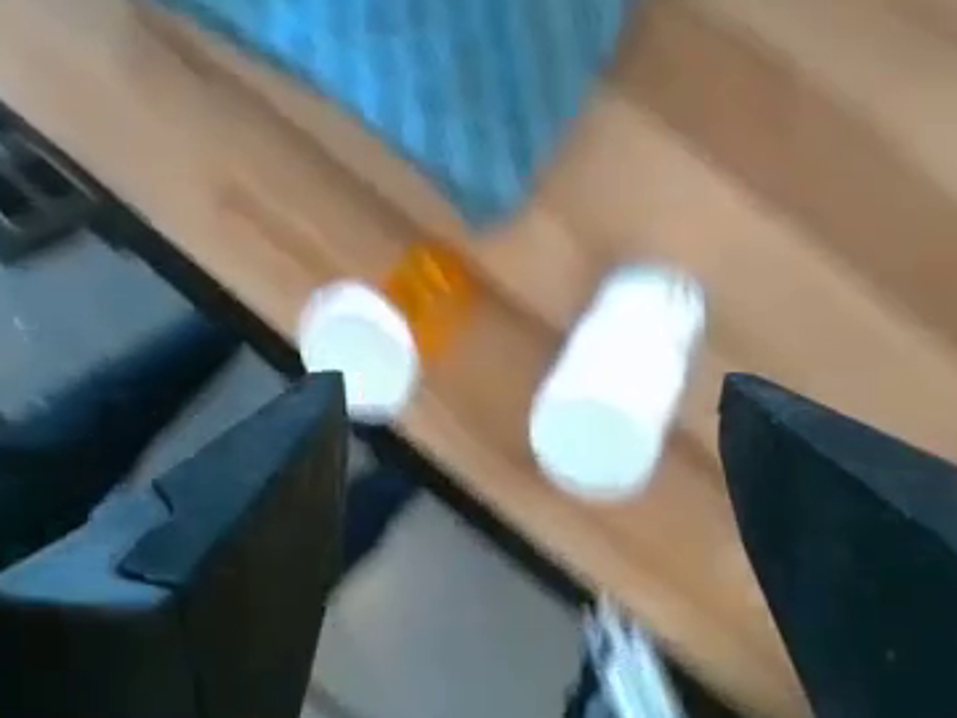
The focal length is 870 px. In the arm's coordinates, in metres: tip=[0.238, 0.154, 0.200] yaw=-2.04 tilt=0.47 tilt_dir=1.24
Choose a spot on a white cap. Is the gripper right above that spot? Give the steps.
White cap: at (352, 331)
Spot straight below the gripper: (788, 77)
Gap right in the picture ≈ -0.123 m
Gap up in the picture ≈ -0.087 m
Picture right, in the arm's axes = (cos(yaw), sin(yaw)) = (cos(-2.04), sin(-2.04)) = (-0.452, -0.892)
Picture up, in the arm's axes = (-sin(yaw), cos(yaw)) = (0.892, -0.452)
Move = gap right * picture right + gap up * picture up = -0.123 * (-0.452, -0.892) + (-0.087) * (0.892, -0.452) = (-0.022, 0.149) m
Goal = tip + move = (0.238, 0.154) + (-0.022, 0.149) = (0.216, 0.303) m
Length of the move = sqrt((-0.022)^2 + 0.149^2) = 0.151 m
Lined up (within 0.02 m)? 0.151 >= 0.02, so no
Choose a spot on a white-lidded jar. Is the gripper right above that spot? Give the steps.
White-lidded jar: at (604, 405)
Spot straight below the gripper: (788, 77)
Gap right in the picture ≈ -0.029 m
Gap up in the picture ≈ -0.083 m
Picture right, in the arm's axes = (cos(yaw), sin(yaw)) = (cos(-2.04), sin(-2.04)) = (-0.452, -0.892)
Picture up, in the arm's axes = (-sin(yaw), cos(yaw)) = (0.892, -0.452)
Move = gap right * picture right + gap up * picture up = -0.029 * (-0.452, -0.892) + (-0.083) * (0.892, -0.452) = (-0.061, 0.063) m
Goal = tip + move = (0.238, 0.154) + (-0.061, 0.063) = (0.177, 0.217) m
Length of the move = sqrt((-0.061)^2 + 0.063^2) = 0.088 m
Lined up (within 0.02 m)? 0.088 >= 0.02, so no
